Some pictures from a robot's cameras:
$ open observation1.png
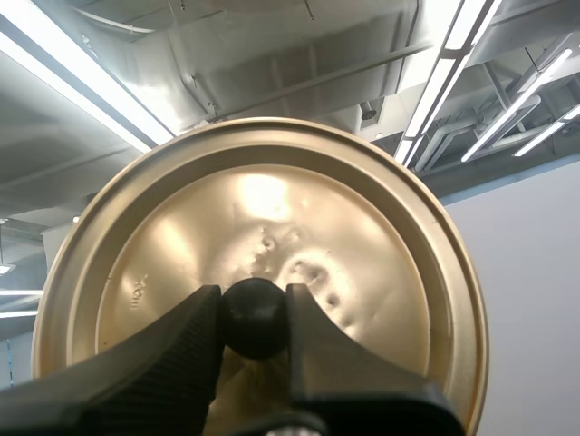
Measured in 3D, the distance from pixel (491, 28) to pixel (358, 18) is 1.11 m.
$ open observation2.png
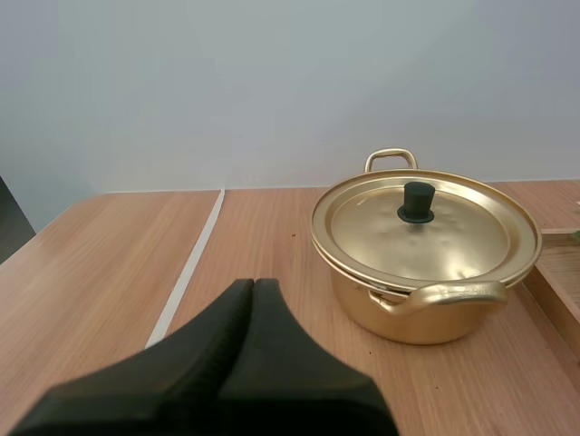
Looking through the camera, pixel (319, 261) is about 0.36 m away.
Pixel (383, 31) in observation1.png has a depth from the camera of 2.22 m.
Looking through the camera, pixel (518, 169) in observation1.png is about 4.78 m away.
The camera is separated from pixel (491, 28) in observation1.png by 2.49 m.
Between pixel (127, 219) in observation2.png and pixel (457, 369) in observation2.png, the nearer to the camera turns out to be pixel (457, 369) in observation2.png.
